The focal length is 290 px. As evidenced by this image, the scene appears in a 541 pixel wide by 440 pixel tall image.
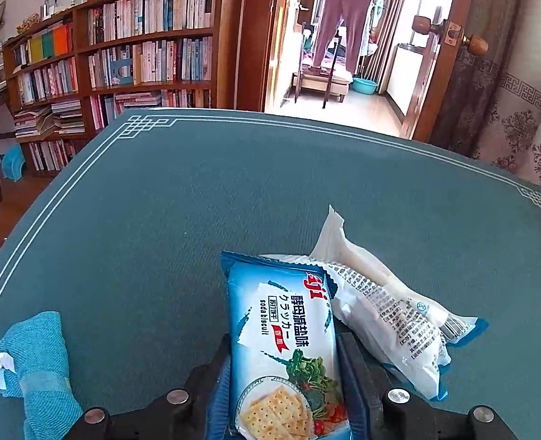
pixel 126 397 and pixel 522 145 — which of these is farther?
pixel 522 145

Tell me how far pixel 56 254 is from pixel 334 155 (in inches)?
12.17

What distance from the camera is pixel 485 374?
146mm

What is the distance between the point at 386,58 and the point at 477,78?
3549 millimetres

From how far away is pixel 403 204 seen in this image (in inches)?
10.98

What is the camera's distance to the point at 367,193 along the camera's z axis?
0.286 meters

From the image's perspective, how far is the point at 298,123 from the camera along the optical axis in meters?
0.396

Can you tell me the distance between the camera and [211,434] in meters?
0.060

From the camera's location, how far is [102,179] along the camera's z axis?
282mm

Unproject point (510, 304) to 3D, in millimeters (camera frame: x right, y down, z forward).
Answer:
(221, 68, 193)

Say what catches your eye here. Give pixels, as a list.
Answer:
- rolled teal towel (38, 373)

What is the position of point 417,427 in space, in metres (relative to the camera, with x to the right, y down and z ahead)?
(0.036, 0.050, 0.052)

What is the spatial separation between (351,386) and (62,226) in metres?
0.278

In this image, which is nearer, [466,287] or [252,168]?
[466,287]

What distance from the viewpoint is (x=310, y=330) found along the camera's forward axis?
0.107m

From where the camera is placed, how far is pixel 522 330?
17.1 cm

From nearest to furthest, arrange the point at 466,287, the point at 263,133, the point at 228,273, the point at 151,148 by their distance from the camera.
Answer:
1. the point at 228,273
2. the point at 466,287
3. the point at 151,148
4. the point at 263,133

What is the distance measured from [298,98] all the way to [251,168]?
9.864 ft
